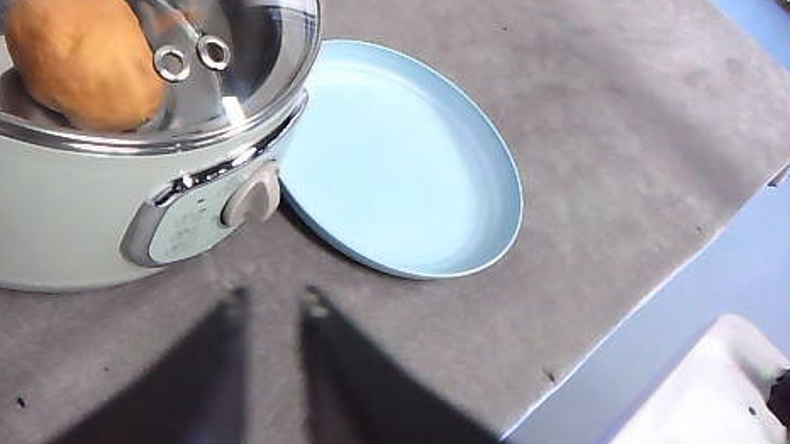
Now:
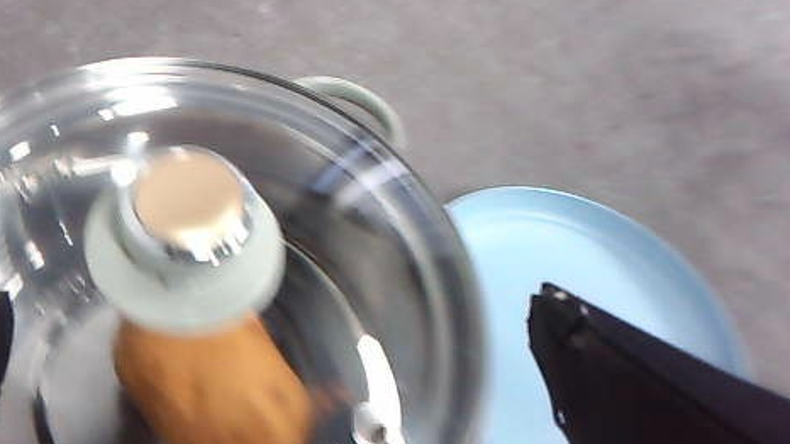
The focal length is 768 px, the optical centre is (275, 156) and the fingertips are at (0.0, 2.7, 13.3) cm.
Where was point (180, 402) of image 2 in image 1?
[58, 43]
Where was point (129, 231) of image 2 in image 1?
out of view
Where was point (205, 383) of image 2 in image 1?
[84, 35]
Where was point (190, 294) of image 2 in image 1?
out of view
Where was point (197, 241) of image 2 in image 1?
out of view
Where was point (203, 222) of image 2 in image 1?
out of view
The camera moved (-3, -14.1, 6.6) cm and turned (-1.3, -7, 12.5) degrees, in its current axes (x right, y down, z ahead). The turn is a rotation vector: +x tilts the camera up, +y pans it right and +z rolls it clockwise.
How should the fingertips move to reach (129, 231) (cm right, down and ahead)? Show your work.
Match in image 1: out of view, so can't triangulate
Estimated depth ≈ 25.8 cm
Right of the camera = (x - centre x) × depth / focal length = (129 - 275) × 25.8 / 768 = -4.9 cm
Down from the camera = (y - centre y) × depth / focal length = (231 - 156) × 25.8 / 768 = 2.5 cm
Offset = (right, down, depth) - fingertips = (-4.9, 2.5, 25.8) - (0.0, 2.7, 13.3) = (-4.9, -0.2, 12.5) cm
Between the fingers? no
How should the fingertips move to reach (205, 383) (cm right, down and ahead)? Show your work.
Match in image 1: (84, 35)
Lens distortion: small
Without the rotation = (84, 35) rotated by (1.3, 7, -12.5) degrees = (157, 54)
Disparity in y = 54 - 383 = -329 px
Pixels from centre = 54 - 156 = -102 px
Depth = (focal length × move down - pixels from centre × move ahead) / disparity = (768 × (-14.1) - (-102) × 6.6) / (-329) = (-10828.8 - (-673.2)) / (-329) = -10155.6 / (-329) = 30.9 cm
Right of the camera = (x - centre x) × depth / focal length = (205 - 275) × 30.9 / 768 = -2.8 cm
Down from the camera = (y - centre y) × depth / focal length = (383 - 156) × 30.9 / 768 = 9.1 cm
Offset = (right, down, depth) - fingertips = (-2.8, 9.1, 30.9) - (0.0, 2.7, 13.3) = (-2.8, 6.4, 17.6) cm
Between the fingers? no
